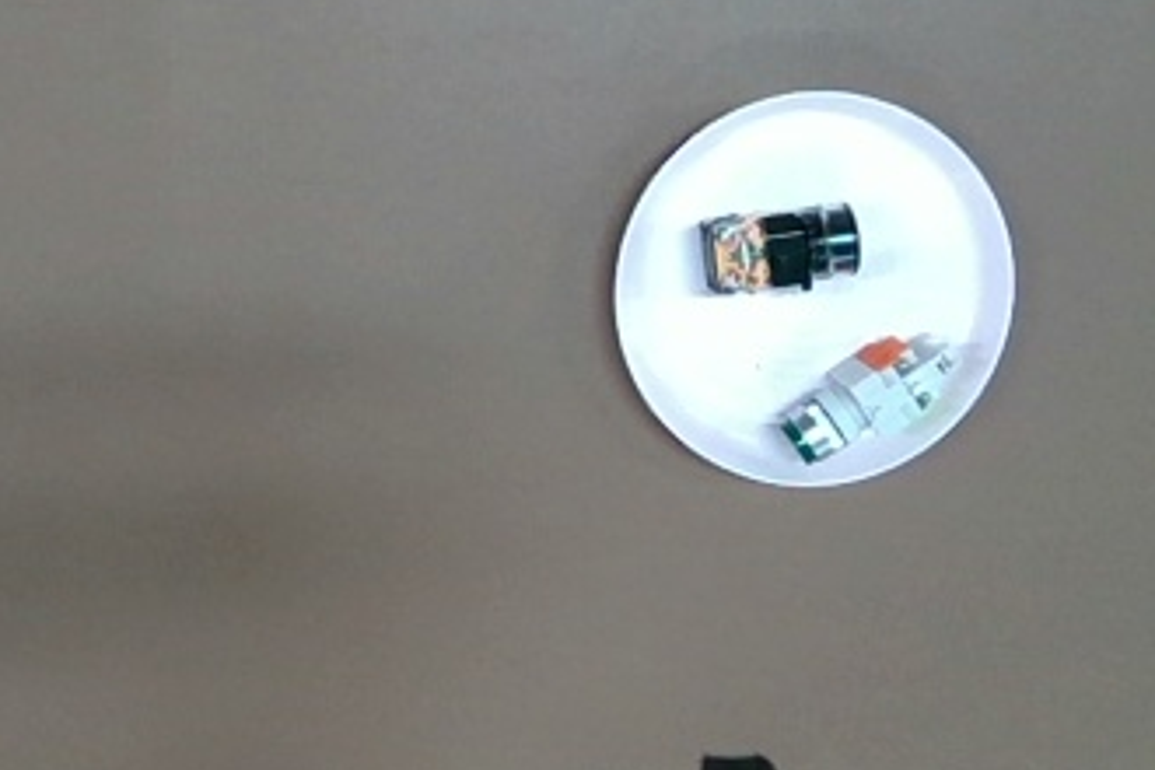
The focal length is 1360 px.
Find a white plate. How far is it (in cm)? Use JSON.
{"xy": [719, 365], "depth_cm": 64.6}
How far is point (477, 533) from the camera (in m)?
0.66
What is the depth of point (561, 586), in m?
0.66
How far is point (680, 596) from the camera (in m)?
0.66
